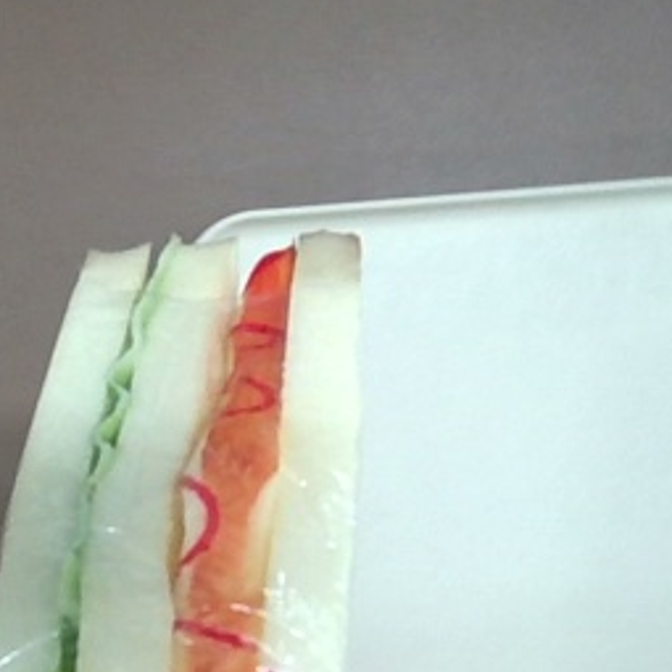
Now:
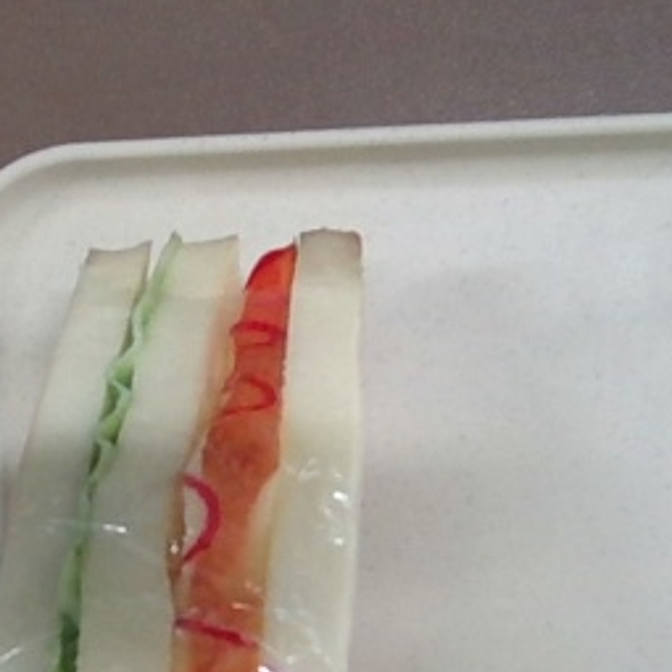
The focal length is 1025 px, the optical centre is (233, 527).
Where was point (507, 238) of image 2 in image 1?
[455, 241]
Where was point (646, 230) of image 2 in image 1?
[519, 234]
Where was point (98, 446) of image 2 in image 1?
moved
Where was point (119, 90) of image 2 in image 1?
[266, 176]
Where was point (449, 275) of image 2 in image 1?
[430, 259]
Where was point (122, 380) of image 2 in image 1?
moved
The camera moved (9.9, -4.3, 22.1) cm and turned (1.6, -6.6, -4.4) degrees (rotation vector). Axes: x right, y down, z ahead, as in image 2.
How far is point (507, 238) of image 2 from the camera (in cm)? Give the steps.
Same point in image 1: (455, 241)
Lens distortion: small
Without the rotation = (455, 241) rotated by (-1.6, 6.6, 4.4) degrees = (601, 285)
Disparity in x = 601 − 507 = 94 px
Pixels from centre = 601 − 233 = 368 px
Depth = (focal length × move right − pixels from centre × move ahead) ÷ disparity = (1025 × 9.9 − 368 × 22.1) ÷ 94 = (10147.5 − 8132.8) ÷ 94 = 2014.7 ÷ 94 = 21.4 cm
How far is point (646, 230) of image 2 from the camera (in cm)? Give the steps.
Same point in image 1: (519, 234)
Lens distortion: small
Without the rotation = (519, 234) rotated by (-1.6, 6.6, 4.4) degrees = (670, 281)
Disparity in y = 281 − 230 = 51 px
Pixels from centre = 281 − 527 = -246 px
Depth = (focal length × move down − pixels from centre × move ahead) ÷ disparity = (1025 × (-4.3) − (-246) × 22.1) ÷ 51 = (-4407.5 − (-5436.6)) ÷ 51 = 1029.1 ÷ 51 = 20.2 cm
